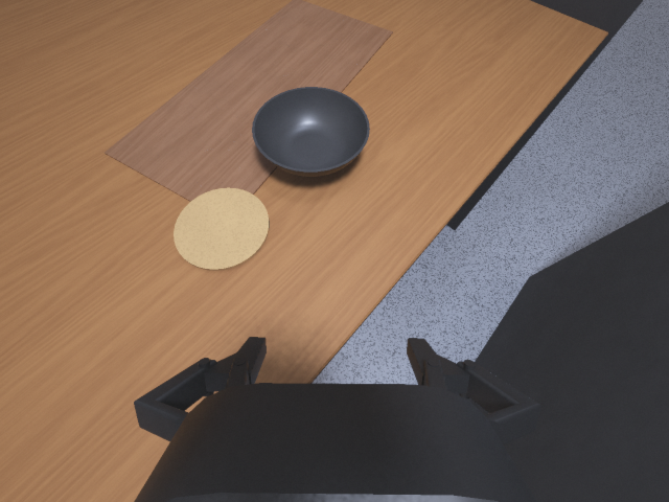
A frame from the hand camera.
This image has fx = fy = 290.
Input: How far apart are the bowl located at (310, 131) and the coaster located at (222, 229) in real space, point to point? (Unit: centimetres) Just the number.
Output: 17.8
Input: Range to the coaster located at (222, 229)? (Unit: centimetres) Just the number.
Output: 31.9
Input: Tell me how far into the scene the surface at (530, 160) sits, measured from the camera. (Unit: centimetres) Just the number.
Output: 131.3
Input: For the surface at (415, 4) and the surface at (84, 183), which is farther from the camera?
Output: surface at (415, 4)
